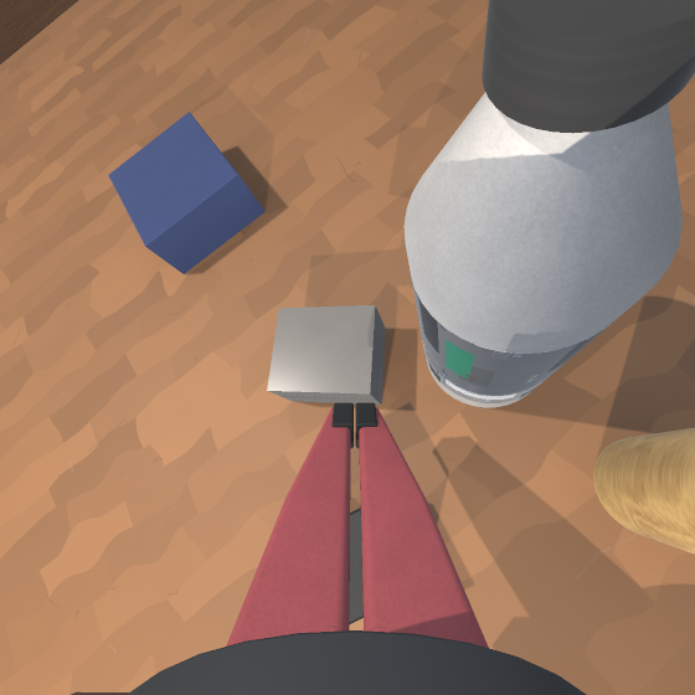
How far does the bottle at pixel x=550, y=191 lie from the point of view of this shot? [m] Looks like 0.062 m.
How far back from the lens is the block at pixel x=328, y=354? [m] Roughly 0.186 m from the viewpoint.
Which one's further back, the point at x=359, y=284 or the point at x=524, y=386? The point at x=359, y=284 is further away.
how much farther is the point at x=303, y=57 compared to the point at x=88, y=474
[m] The point at x=303, y=57 sits 0.075 m further back.
which is nearer, the box at pixel x=184, y=195 or the point at x=538, y=510 Pretty sure it's the point at x=538, y=510.
The point at x=415, y=161 — depth? [m] It's roughly 0.252 m from the lens.
In three-dimensional space, how far apart are the box at pixel x=184, y=195 and the block at pixel x=328, y=354? [m] Roughly 0.158 m.
